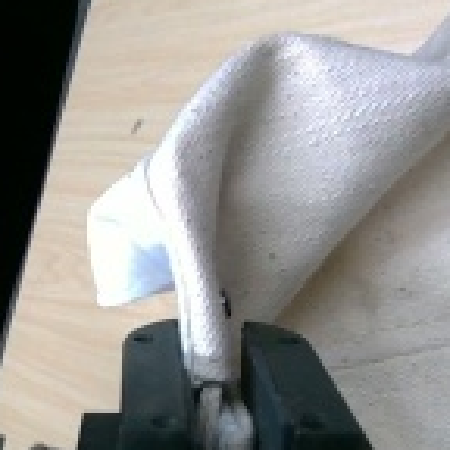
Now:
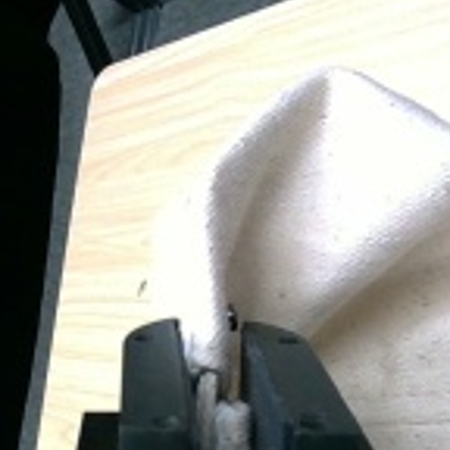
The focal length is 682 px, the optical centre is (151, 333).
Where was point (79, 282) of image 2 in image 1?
[77, 121]
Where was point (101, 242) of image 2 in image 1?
[102, 82]
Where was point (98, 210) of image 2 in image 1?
[102, 51]
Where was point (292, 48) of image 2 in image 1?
out of view
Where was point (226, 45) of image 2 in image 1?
out of view
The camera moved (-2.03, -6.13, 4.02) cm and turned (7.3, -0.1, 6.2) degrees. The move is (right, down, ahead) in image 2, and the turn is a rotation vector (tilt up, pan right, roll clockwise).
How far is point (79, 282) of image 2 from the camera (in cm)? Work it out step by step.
Same point in image 1: (77, 121)
Lens distortion: small
Corrected for the turn = (77, 121) rotated by (-7.3, 0.1, -6.2) degrees = (63, 222)
Parallax in y = 222 - 282 = -60 px
Pixels from centre = 222 - 333 = -111 px
Depth = (focal length * move down - pixels from centre * move ahead) / parallax = (682 * (-6.13) - (-111) * 4.02) / (-60) = (-4180.66 - (-446.22)) / (-60) = -3734.44 / (-60) = 62.2 cm
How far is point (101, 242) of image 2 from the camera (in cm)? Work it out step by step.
Same point in image 1: (102, 82)
Lens distortion: small
Corrected for the turn = (102, 82) rotated by (-7.3, 0.1, -6.2) degrees = (84, 183)
Parallax in y = 183 - 242 = -59 px
Pixels from centre = 183 - 333 = -150 px
Depth = (focal length * move down - pixels from centre * move ahead) / parallax = (682 * (-6.13) - (-150) * 4.02) / (-59) = (-4180.66 - (-603)) / (-59) = -3577.66 / (-59) = 60.6 cm
